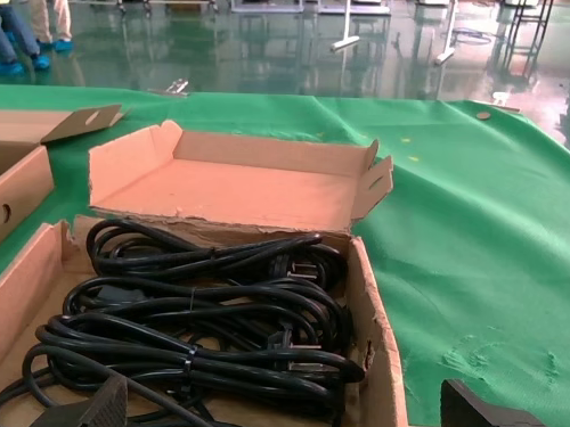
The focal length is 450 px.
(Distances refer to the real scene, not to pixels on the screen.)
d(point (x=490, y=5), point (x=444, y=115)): 460.8 centimetres
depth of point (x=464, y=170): 51.9 centimetres
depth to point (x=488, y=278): 36.7 centimetres
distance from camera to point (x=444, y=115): 65.9 centimetres
